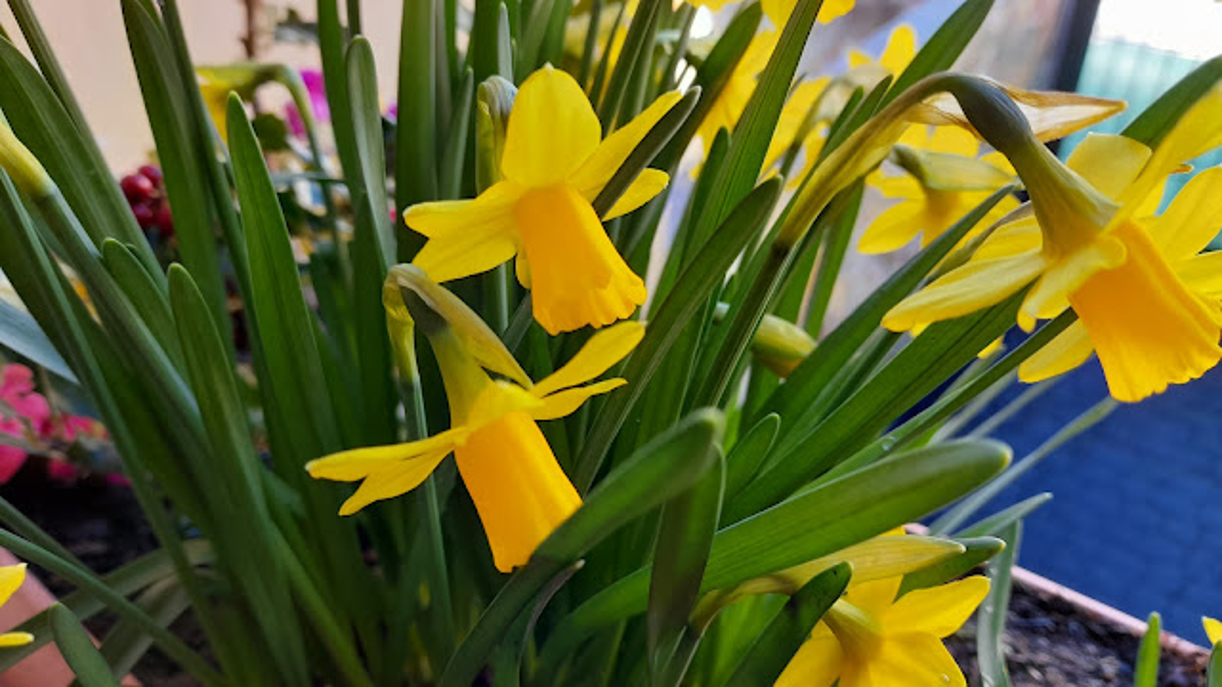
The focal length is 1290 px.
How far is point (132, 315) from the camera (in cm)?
25.5
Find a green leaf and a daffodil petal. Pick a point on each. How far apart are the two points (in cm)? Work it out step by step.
Green leaf: pixel (808, 529), depth ≈ 20.4 cm
Daffodil petal: pixel (965, 291), depth ≈ 19.4 cm
Offset across the image ≈ 4.3 cm
Depth offset = 20.4 - 19.4 = 1.0 cm
Straight-line distance = √(offset across the image² + depth offset²) = √(4.3² + 1.0²) = 4.4 cm
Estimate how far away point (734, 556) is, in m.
0.224
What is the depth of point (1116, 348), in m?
0.208
